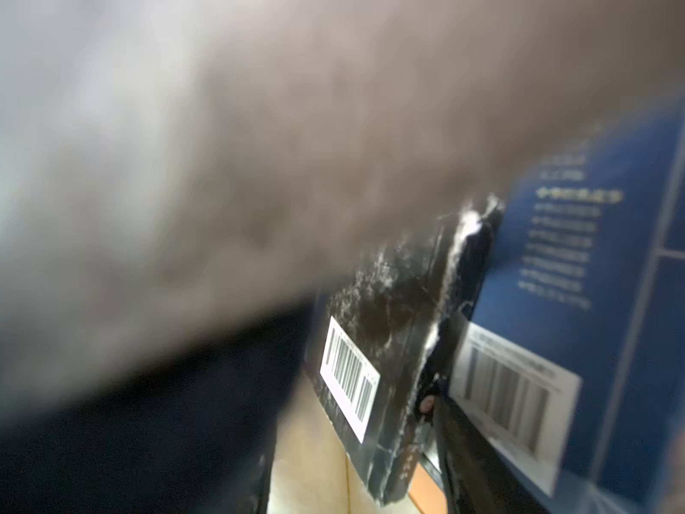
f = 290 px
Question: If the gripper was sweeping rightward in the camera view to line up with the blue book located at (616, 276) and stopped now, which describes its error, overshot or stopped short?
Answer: stopped short

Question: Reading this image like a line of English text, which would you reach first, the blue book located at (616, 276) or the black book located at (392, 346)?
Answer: the black book

